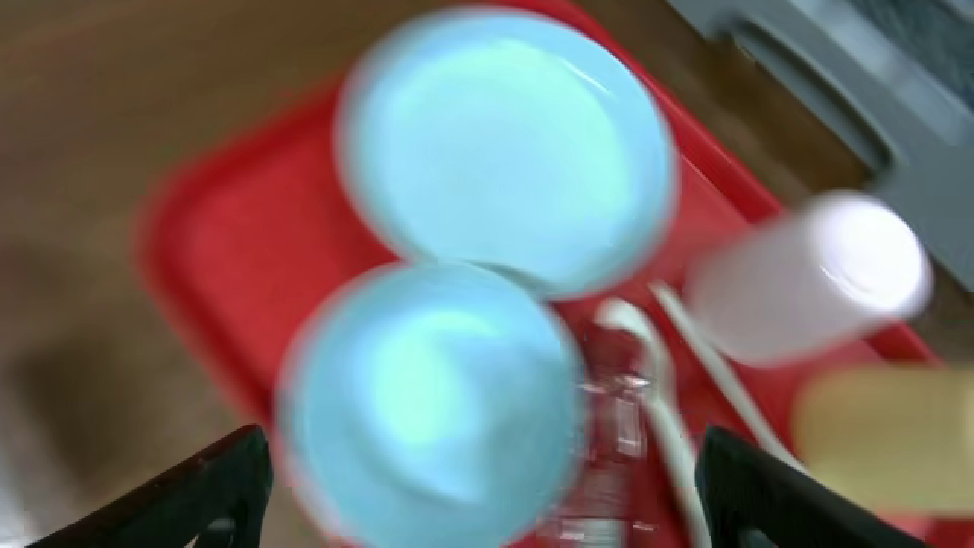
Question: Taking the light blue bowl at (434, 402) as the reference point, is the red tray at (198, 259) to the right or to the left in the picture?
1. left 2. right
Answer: 1

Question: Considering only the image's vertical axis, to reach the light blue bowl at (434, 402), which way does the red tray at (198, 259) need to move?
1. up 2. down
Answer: 2

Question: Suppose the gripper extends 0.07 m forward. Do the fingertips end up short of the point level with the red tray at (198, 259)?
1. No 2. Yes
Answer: 2

